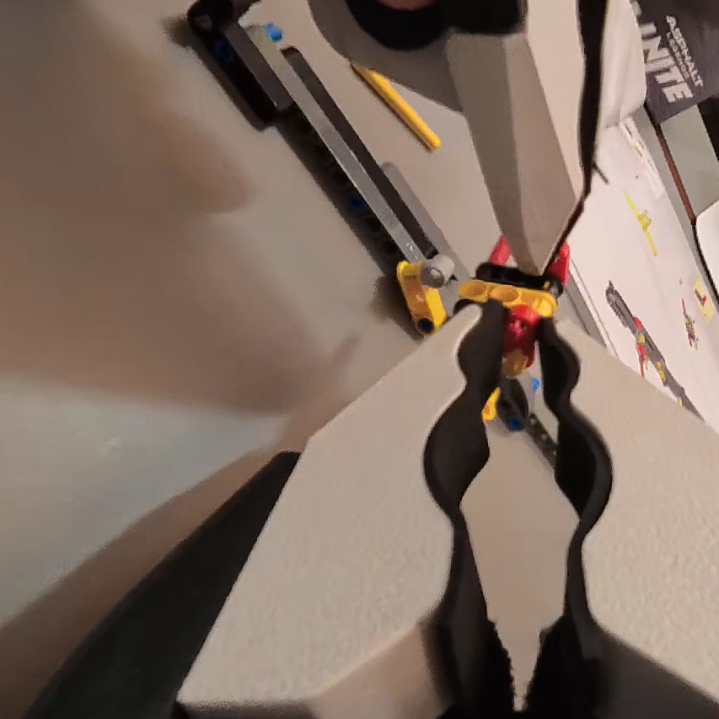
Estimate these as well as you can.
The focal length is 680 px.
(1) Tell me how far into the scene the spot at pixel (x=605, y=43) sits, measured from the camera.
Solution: About 13.7 centimetres.
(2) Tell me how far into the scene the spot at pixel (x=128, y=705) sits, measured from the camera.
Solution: About 7.0 centimetres.
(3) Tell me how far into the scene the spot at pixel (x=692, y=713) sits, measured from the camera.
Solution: About 5.7 centimetres.
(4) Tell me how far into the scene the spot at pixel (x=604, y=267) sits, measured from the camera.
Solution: About 31.8 centimetres.
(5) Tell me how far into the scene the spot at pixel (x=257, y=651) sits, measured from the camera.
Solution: About 7.2 centimetres.
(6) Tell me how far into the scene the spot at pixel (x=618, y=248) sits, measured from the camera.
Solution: About 33.8 centimetres.
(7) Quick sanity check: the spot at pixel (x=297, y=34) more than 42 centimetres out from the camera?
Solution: no
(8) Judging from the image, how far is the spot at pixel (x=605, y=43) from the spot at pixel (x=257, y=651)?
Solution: Around 13.2 centimetres, point to point.
